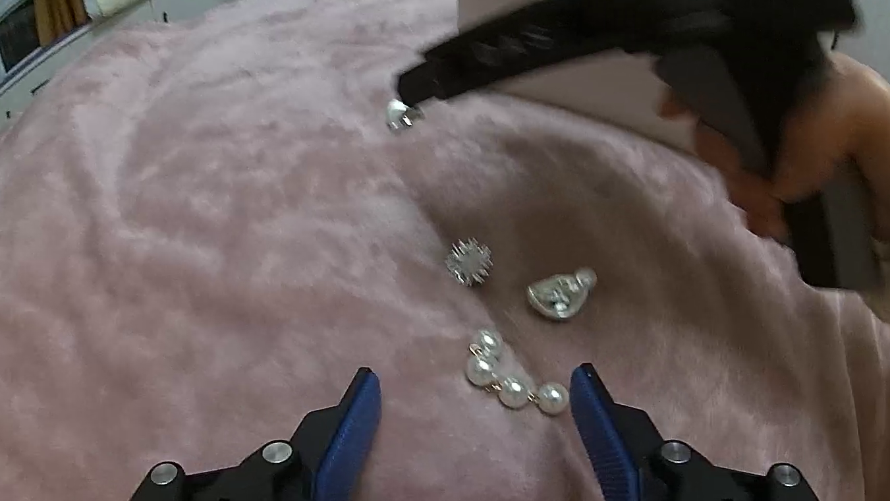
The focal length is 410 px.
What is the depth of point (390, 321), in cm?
15.0
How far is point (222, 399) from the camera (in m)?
0.116
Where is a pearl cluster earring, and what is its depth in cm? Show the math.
Pixel: (516, 390)
Edge pixels: (470, 346), (554, 415)
Size in pixels = sqrt((554 - 470)^2 + (415 - 346)^2) = 109 px
Actual size: about 4.0 cm
Depth = focal length * actual size / size in pixels = 410 * 4.0 / 109 = 15.0 cm
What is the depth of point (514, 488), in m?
0.117
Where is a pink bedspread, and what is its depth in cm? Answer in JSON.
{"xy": [175, 262], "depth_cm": 14.4}
